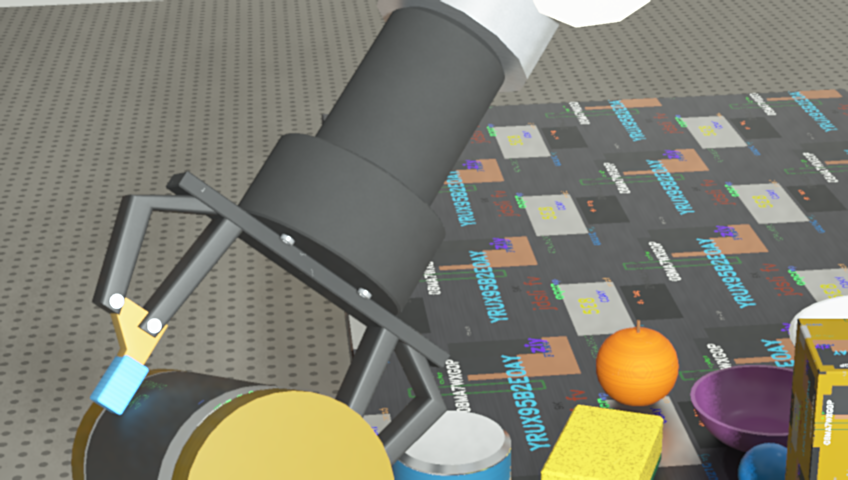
the depth at the bowl at <745, 404>?
1.26 meters
Tell me how far into the scene point <846, 36> sits, measured from the camera.
4.76 meters
What's the as-the-crow-flies distance from the bowl at <745, 404> to point <588, 211>?
0.42 meters
Work out how far point <144, 89> is from the camera's viewpoint.
4.42 meters
Range to point <566, 429>?
1.18 meters
